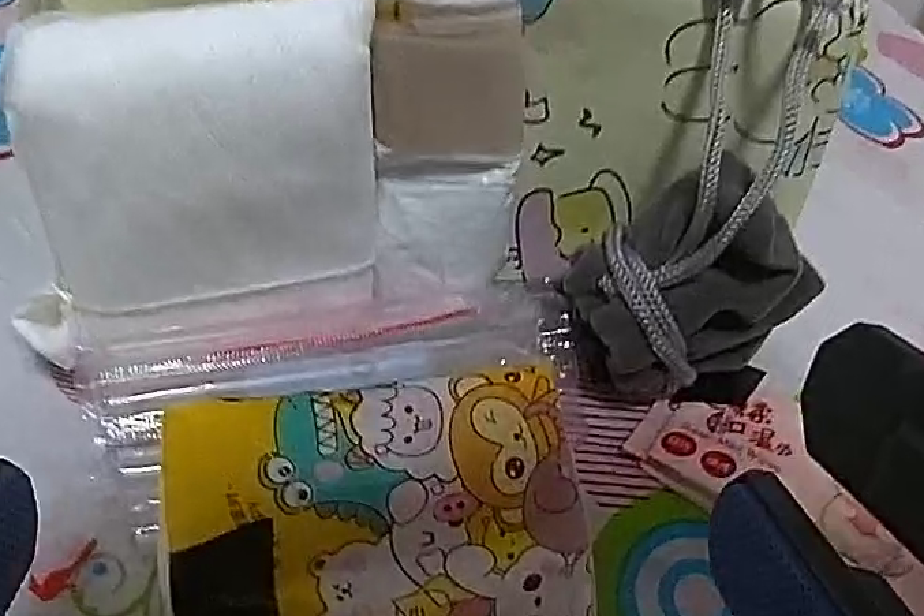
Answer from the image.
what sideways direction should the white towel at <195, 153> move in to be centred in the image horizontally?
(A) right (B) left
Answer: (A) right
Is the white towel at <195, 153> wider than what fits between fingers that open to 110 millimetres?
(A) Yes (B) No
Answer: (B) No
